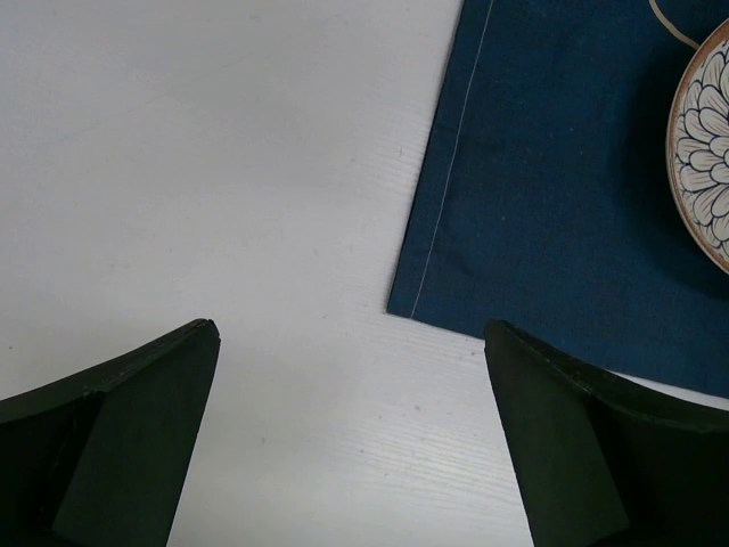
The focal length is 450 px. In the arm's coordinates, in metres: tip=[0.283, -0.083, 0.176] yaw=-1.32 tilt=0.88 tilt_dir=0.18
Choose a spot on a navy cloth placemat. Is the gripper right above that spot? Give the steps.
Navy cloth placemat: pixel (545, 228)
Where the gripper would land: (340, 299)
Gap right in the image ≈ 0.148 m
Gap up in the image ≈ 0.050 m
Image right, in the arm's axes = (cos(yaw), sin(yaw)) = (cos(-1.32), sin(-1.32)) = (0.248, -0.969)
Image up, in the arm's axes = (-sin(yaw), cos(yaw)) = (0.969, 0.248)
Move = gap right × image right + gap up × image up = 0.148 × (0.248, -0.969) + 0.050 × (0.969, 0.248) = (0.085, -0.131) m
New position = tip + move = (0.283, -0.083) + (0.085, -0.131) = (0.368, -0.214) m
Distance to move = √(0.085² + (-0.131)²) = 0.156 m
Lined up (within 0.02 m)? 0.156 ≥ 0.02, so no
